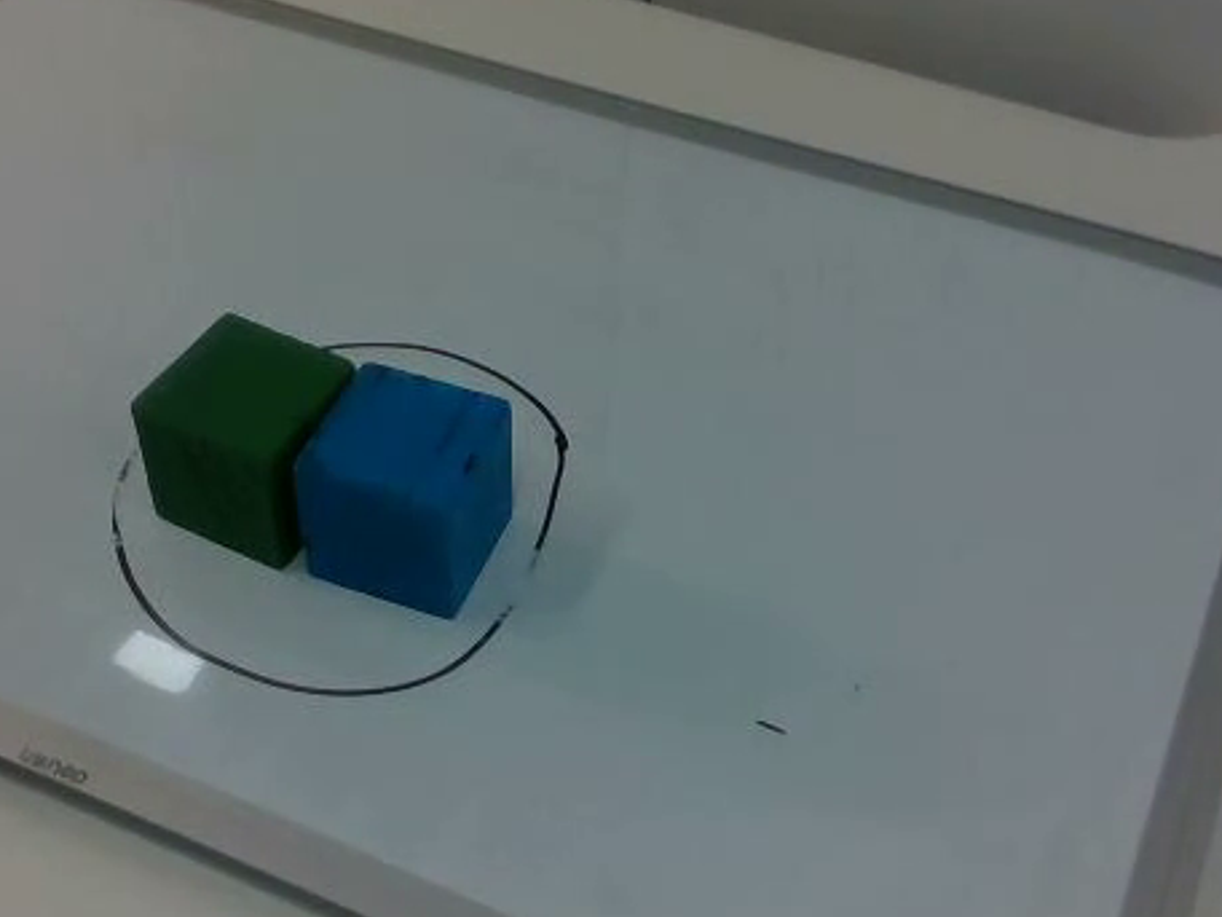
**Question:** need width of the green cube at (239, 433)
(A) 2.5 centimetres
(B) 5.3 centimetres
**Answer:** (B)

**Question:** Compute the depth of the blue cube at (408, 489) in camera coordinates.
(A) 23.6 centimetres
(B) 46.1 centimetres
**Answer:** (B)

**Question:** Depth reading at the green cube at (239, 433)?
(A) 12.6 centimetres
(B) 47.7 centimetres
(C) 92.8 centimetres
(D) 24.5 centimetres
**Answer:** (B)

